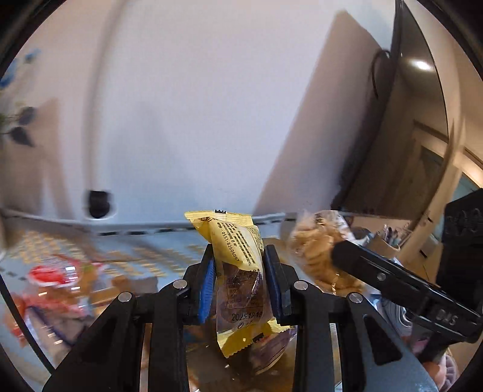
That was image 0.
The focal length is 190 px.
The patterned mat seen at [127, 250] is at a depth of 0.203 m.
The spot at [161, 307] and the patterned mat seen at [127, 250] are 0.184 m apart.
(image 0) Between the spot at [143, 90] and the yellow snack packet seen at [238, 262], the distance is 0.227 m.
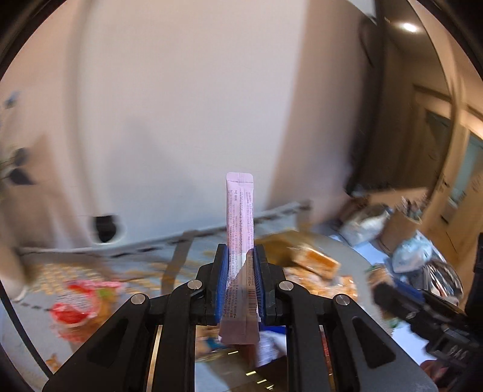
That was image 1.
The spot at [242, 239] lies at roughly 0.121 m from the camera.
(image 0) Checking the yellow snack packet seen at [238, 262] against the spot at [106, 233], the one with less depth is the yellow snack packet seen at [238, 262].
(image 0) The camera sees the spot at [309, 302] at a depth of 0.067 m.
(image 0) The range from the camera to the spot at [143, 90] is 0.181 m.
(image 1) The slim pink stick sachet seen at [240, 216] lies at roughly 0.127 m from the camera.
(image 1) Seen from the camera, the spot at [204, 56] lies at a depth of 0.182 m.
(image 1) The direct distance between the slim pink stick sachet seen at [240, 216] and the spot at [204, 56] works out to 0.211 m.
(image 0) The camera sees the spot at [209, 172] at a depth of 0.283 m.
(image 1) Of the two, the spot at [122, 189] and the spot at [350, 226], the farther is the spot at [350, 226].
